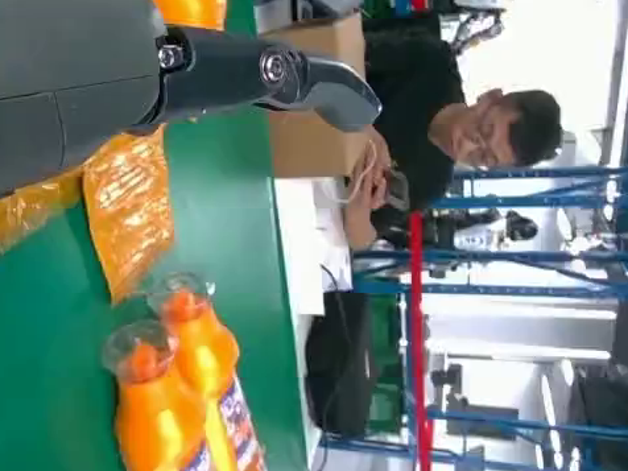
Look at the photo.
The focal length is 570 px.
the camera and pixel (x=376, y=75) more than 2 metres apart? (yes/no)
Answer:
No
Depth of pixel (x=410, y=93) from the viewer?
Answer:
1.43 metres
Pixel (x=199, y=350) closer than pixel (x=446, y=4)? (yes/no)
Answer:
Yes
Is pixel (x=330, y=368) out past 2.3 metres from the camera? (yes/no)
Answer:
No
